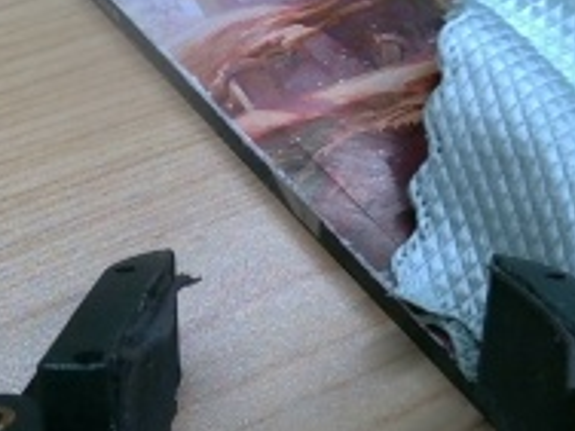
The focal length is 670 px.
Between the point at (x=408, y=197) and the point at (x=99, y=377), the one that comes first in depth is the point at (x=99, y=377).
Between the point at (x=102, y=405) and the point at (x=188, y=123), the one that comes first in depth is the point at (x=102, y=405).
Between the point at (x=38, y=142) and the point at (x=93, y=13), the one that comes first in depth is the point at (x=38, y=142).
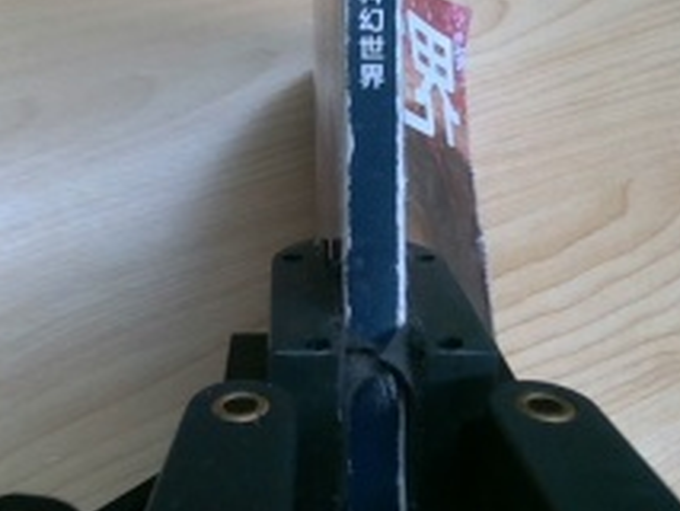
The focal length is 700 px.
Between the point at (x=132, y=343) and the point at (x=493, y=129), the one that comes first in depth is the point at (x=132, y=343).
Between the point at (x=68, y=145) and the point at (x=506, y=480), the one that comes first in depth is the point at (x=506, y=480).
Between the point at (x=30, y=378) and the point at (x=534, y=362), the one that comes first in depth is the point at (x=30, y=378).
